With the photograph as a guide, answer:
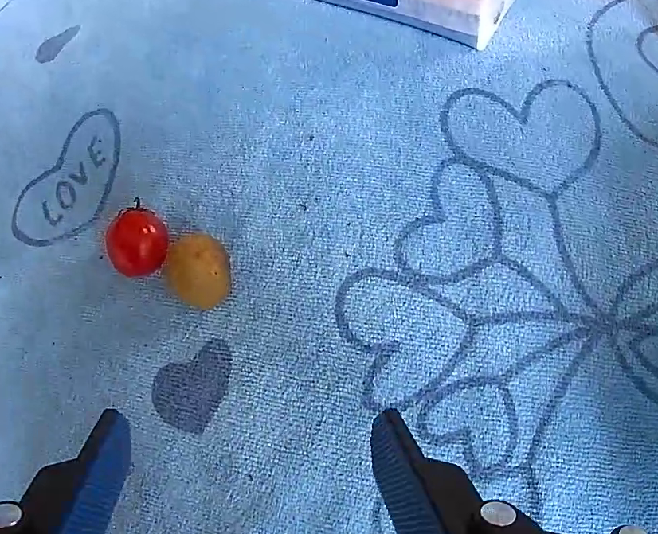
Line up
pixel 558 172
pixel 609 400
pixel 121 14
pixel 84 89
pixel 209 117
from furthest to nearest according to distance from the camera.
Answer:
pixel 121 14 → pixel 84 89 → pixel 209 117 → pixel 558 172 → pixel 609 400

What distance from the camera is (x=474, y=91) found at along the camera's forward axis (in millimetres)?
202

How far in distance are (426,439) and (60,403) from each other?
0.476 feet

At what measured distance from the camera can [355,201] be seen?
0.191m

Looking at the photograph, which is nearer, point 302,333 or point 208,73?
point 302,333

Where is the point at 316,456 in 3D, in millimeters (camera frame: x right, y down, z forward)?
(-3, 64, 158)

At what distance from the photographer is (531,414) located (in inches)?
6.06

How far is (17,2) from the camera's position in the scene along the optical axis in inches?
11.82

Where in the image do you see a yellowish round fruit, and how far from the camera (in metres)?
(198,270), 0.169 metres

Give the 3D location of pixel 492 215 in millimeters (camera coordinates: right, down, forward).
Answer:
(64, -20, 181)

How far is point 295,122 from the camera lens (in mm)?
209

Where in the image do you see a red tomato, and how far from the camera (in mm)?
(137, 243), 178 mm

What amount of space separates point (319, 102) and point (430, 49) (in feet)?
0.200

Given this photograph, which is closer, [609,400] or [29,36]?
[609,400]

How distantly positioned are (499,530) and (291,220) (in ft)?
0.468

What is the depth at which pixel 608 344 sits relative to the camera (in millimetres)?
158

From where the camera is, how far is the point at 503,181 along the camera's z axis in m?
0.185

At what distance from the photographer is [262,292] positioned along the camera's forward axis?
7.22 inches

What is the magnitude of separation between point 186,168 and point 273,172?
0.135 ft
